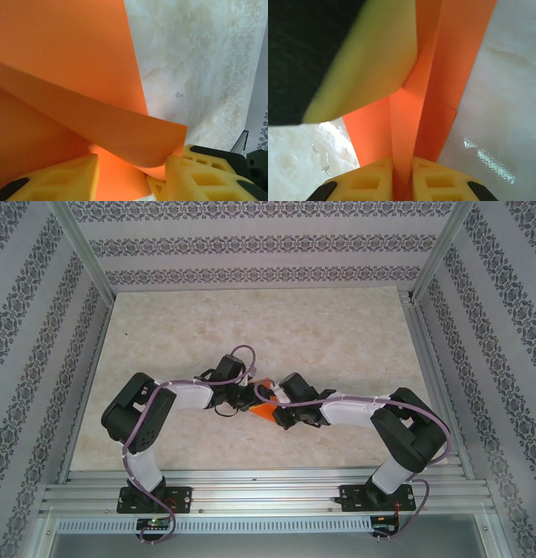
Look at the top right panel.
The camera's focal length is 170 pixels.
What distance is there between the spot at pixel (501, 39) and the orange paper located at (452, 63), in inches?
Approximately 1.1 inches.
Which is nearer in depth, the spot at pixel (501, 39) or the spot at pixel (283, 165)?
The spot at pixel (501, 39).
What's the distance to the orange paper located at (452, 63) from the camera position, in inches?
Approximately 3.6 inches.
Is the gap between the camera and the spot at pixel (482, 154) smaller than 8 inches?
Yes.
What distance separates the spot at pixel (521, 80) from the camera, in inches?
Approximately 3.4 inches.
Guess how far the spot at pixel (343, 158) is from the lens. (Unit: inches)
Approximately 4.1 inches.
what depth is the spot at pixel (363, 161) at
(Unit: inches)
Approximately 4.1 inches.
